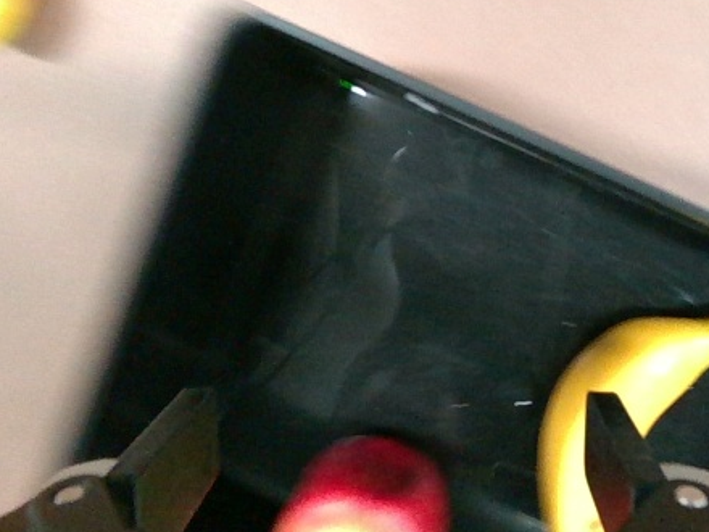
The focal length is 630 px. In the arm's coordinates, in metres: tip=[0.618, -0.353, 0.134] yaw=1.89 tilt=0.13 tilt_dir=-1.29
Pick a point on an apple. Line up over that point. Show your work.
Apple: at (363, 505)
Where the gripper would land: (456, 295)
Error right in the picture ≈ -0.033 m
Error up in the picture ≈ -0.073 m
Picture right, in the arm's axes = (cos(yaw), sin(yaw)) = (cos(1.89), sin(1.89)) = (-0.314, 0.949)
Picture up, in the arm's axes = (-sin(yaw), cos(yaw)) = (-0.949, -0.314)
Move = error right · picture right + error up · picture up = -0.033 · (-0.314, 0.949) + (-0.073) · (-0.949, -0.314) = (0.080, -0.008) m
New position = tip + move = (0.618, -0.353) + (0.080, -0.008) = (0.698, -0.361) m
Distance to move = √(0.080² + (-0.008)²) = 0.080 m
Lined up before moving (within 0.02 m)? 0.080 ≥ 0.02, so no
